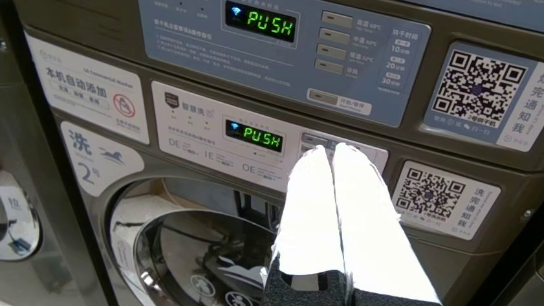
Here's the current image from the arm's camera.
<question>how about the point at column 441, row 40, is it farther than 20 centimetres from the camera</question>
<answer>Yep</answer>
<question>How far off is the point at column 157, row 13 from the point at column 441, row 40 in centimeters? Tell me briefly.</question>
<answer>Approximately 27.1 centimetres.</answer>
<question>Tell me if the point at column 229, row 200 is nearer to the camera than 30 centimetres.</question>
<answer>Nope</answer>
